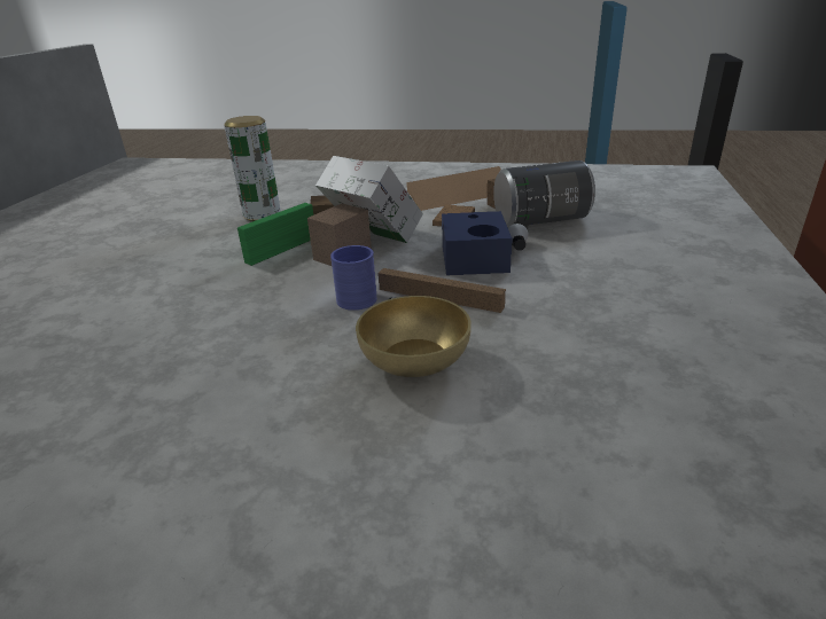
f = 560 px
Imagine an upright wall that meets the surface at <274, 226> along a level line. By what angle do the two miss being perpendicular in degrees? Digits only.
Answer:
89
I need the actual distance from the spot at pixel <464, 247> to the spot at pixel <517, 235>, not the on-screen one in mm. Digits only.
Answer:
88
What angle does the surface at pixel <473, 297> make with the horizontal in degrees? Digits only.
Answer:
90
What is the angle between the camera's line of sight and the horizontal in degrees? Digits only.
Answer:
30
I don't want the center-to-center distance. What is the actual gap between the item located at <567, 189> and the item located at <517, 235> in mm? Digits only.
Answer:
18
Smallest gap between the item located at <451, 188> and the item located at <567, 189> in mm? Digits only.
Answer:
75
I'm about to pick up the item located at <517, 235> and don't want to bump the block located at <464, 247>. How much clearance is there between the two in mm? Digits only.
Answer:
5
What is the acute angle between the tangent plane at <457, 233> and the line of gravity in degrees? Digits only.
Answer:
90
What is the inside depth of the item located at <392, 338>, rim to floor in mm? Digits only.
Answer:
33
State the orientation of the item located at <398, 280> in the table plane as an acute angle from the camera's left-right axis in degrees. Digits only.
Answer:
25
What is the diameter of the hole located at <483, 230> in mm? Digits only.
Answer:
35
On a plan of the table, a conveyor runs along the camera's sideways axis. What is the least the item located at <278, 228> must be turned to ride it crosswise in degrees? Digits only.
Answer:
42
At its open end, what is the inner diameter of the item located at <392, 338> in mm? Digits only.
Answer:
90
